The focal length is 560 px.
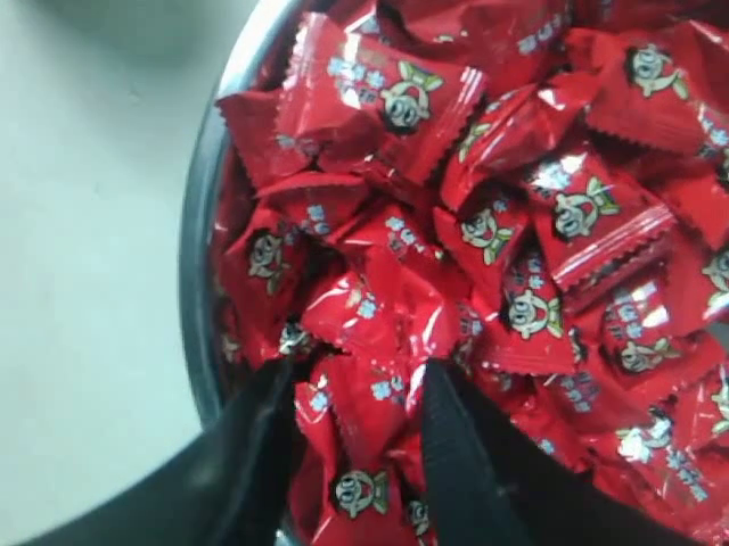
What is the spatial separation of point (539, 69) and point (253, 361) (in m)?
0.106

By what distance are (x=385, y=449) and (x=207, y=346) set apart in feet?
0.179

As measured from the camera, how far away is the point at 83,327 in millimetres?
189

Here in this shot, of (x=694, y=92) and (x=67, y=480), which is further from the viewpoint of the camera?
(x=67, y=480)

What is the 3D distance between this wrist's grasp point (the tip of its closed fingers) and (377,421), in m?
0.033

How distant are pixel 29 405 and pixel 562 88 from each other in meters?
0.194

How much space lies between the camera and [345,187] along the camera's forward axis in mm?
142

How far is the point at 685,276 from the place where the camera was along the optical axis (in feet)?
0.473

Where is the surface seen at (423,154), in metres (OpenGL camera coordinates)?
(0.014, 0.023, -0.135)

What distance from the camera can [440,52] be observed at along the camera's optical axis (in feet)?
0.454

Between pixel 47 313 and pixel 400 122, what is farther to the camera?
pixel 47 313

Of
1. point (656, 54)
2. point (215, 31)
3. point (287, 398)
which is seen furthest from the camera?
point (215, 31)

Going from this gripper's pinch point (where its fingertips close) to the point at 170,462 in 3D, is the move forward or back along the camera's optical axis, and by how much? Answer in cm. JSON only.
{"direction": "back", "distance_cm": 4.3}

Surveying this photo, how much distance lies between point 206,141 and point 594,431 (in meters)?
0.131

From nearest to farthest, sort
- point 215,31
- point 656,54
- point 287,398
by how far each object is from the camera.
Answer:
1. point 287,398
2. point 656,54
3. point 215,31

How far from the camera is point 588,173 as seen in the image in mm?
134

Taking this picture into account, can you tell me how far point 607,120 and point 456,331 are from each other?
5.9 cm

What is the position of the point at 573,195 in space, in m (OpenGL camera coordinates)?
(0.050, 0.013, -0.134)

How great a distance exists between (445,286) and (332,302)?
0.108ft

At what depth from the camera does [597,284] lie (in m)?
0.145

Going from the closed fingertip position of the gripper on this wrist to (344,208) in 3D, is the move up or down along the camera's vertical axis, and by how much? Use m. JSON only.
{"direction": "up", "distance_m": 0.042}

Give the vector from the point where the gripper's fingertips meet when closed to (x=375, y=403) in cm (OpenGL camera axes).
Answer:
(0.4, -0.9, -3.0)

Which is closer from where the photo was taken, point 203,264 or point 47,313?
point 203,264

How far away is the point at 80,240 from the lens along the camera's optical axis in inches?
7.40

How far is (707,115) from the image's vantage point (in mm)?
132

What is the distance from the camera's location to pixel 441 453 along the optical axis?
0.099m

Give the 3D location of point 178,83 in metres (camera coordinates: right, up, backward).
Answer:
(-0.059, 0.053, -0.182)
